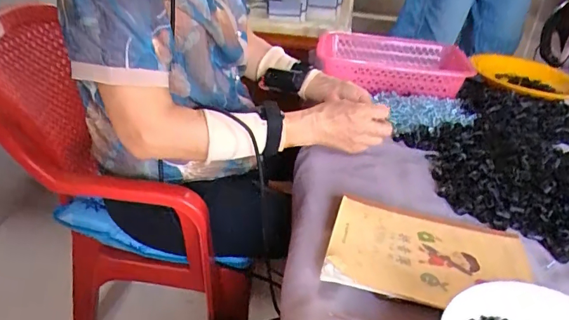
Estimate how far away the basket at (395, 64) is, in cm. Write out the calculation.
Edge pixels: (316, 56), (476, 74)
True size ≈ 32.6 cm
Size in the image = √((476 − 316)² + (74 − 56)²) = 161 px
Focal length ≈ 440 px
Distance = focal length × true size / size in the image = 440 × 32.6 / 161 = 89.1 cm
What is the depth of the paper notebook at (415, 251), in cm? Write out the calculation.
Edge pixels: (331, 234), (532, 281)
True size ≈ 22.0 cm
Size in the image = √((532 − 331)² + (281 − 234)²) = 206 px
Distance = focal length × true size / size in the image = 440 × 22.0 / 206 = 47.0 cm
